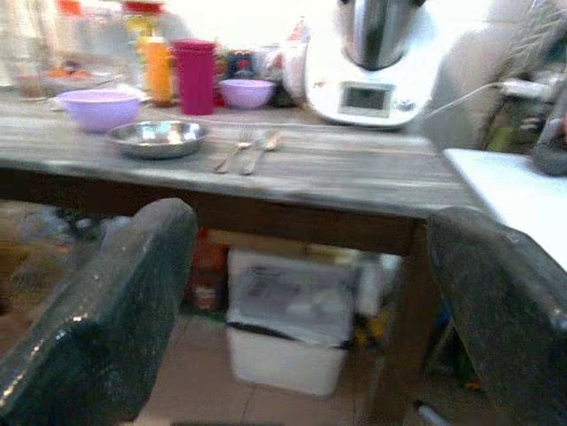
- Compare the point at (137, 106) with the point at (165, 201): which one is closer to the camera?
A. the point at (165, 201)
B. the point at (137, 106)
- A. the point at (165, 201)
- Now determine: the point at (115, 294) or the point at (341, 125), which is farther from the camera?
A. the point at (115, 294)
B. the point at (341, 125)
- B. the point at (341, 125)
- How far is the point at (346, 242) located from the point at (477, 191)?
A. 12.5 centimetres
B. 21.6 centimetres
- B. 21.6 centimetres
- Camera-wise, the point at (477, 191) or the point at (369, 94), which is closer?
A. the point at (477, 191)
B. the point at (369, 94)
- A. the point at (477, 191)
- Estimate how far from the lens the point at (346, 242) is.
A. 111.0 centimetres
B. 74.7 centimetres
C. 50.2 centimetres
- C. 50.2 centimetres
